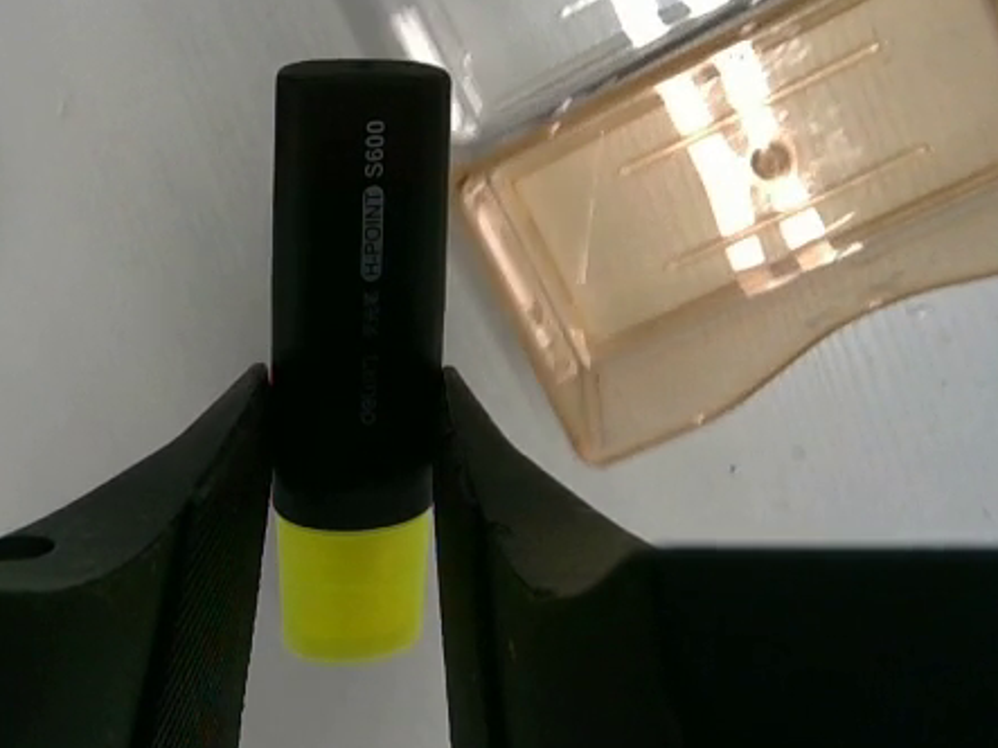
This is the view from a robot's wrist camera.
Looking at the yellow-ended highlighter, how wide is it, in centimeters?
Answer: 2.5 centimeters
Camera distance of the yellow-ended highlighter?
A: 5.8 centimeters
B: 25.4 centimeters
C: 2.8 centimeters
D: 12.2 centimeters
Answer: D
